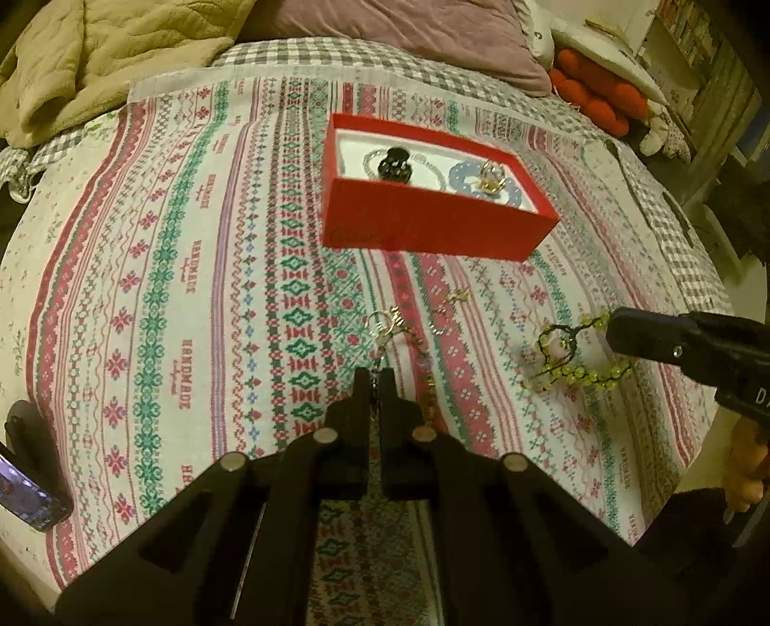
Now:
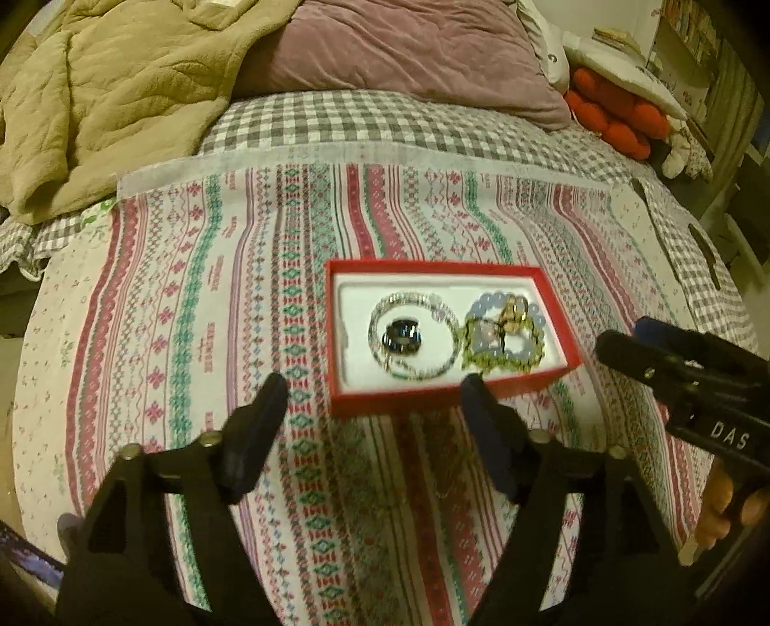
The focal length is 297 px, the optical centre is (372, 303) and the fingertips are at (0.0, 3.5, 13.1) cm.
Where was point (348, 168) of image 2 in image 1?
[344, 85]
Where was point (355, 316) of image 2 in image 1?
[352, 154]
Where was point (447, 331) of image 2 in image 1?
[433, 177]
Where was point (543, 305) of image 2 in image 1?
[517, 183]
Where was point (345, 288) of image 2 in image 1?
[343, 138]
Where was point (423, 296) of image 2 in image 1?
[412, 153]
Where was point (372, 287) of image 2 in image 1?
[367, 141]
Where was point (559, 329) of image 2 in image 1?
[532, 195]
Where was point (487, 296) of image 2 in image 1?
[468, 162]
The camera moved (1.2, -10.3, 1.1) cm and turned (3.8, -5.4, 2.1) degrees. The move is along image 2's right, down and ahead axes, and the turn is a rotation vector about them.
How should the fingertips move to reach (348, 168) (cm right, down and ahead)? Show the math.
Match in image 1: (344, 85)
Lens distortion: too large to triangulate
Estimated depth ≈ 31.1 cm
Right of the camera ≈ -2.8 cm
Down from the camera ≈ -15.3 cm
Offset = (right, down, depth) − fingertips = (-2.8, -15.3, 31.1) − (0.0, 3.5, 13.1) = (-2.8, -18.8, 18.0) cm
Between the fingers? no
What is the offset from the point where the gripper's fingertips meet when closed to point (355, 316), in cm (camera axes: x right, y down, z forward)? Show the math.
Match in image 1: (352, 154)
Lens distortion: too large to triangulate
Estimated depth ≈ 19.6 cm
Right of the camera = (x − centre x) × depth ÷ focal length = (355 − 372) × 19.6 ÷ 297 = -1.1 cm
Down from the camera = (y − centre y) × depth ÷ focal length = (316 − 303) × 19.6 ÷ 297 = 0.9 cm
Offset = (right, down, depth) − fingertips = (-1.1, 0.9, 19.6) − (0.0, 3.5, 13.1) = (-1.1, -2.6, 6.5) cm
Between the fingers? no
